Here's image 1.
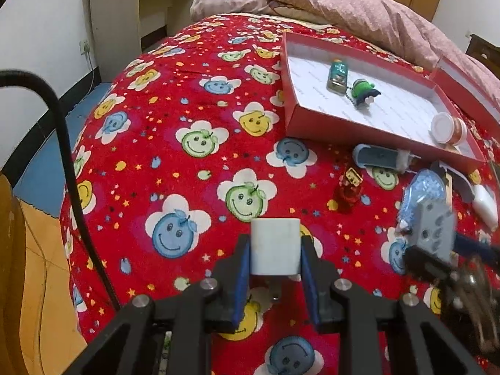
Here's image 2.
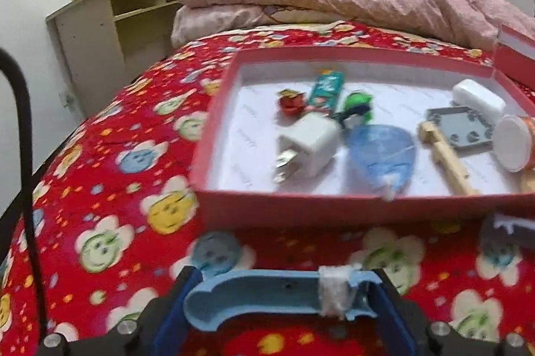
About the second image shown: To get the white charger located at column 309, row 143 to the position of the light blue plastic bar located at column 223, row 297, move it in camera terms 0.037 meters left, 0.068 meters down and 0.043 meters back.
